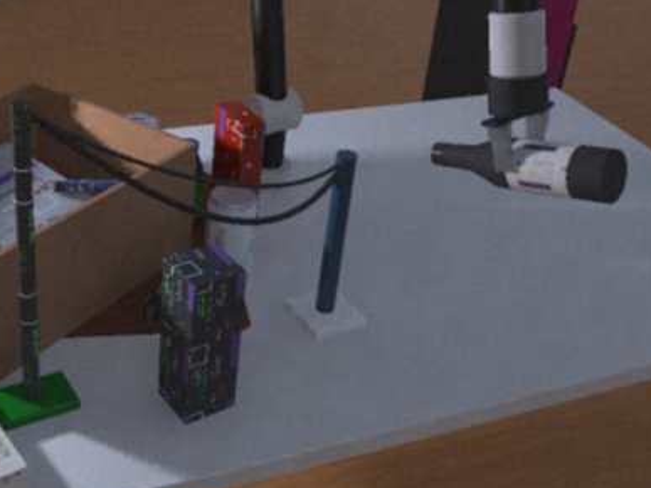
Please tell me the depth of the bottle at [544, 167] as seen from the camera. -> about 110 cm
how far away is the can at [231, 234] from the camera in this shot -> about 132 cm
The spot at [37, 414] is how far from the camera? -> about 109 cm
How far does the spot at [433, 394] lie from the point of view of this shot? -> about 122 cm
Are the camera and the spot at [73, 184] separated by more than 250 cm? Answer yes or no. -> no
